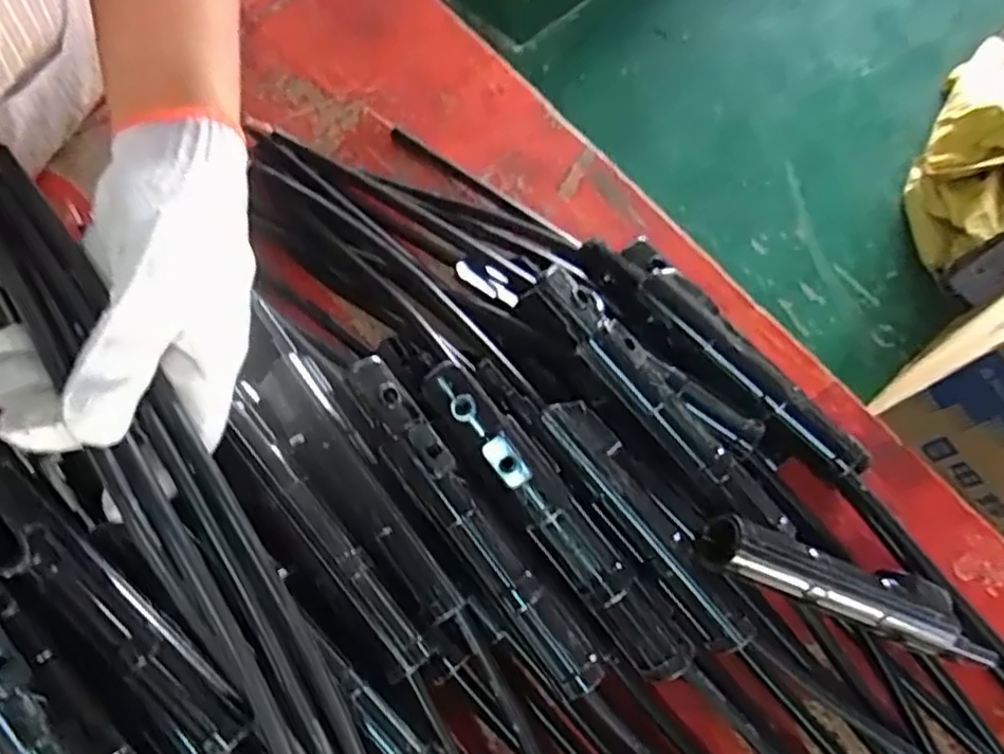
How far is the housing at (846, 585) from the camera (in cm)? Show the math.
Opposite edges: (701, 533), (999, 659)
Actual size ≈ 17.0 cm
Apparent size = √((999 - 701)² + (659 - 533)²) = 324 px
Focal length ≈ 730 px
Distance from the camera = focal length × actual size / apparent size = 730 × 17.0 / 324 = 38.3 cm
